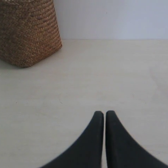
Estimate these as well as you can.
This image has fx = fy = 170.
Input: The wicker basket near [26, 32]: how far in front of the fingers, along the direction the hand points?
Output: 35.7 centimetres
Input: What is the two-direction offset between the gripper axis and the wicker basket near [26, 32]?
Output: 20.0 centimetres to the left; 2.3 centimetres up
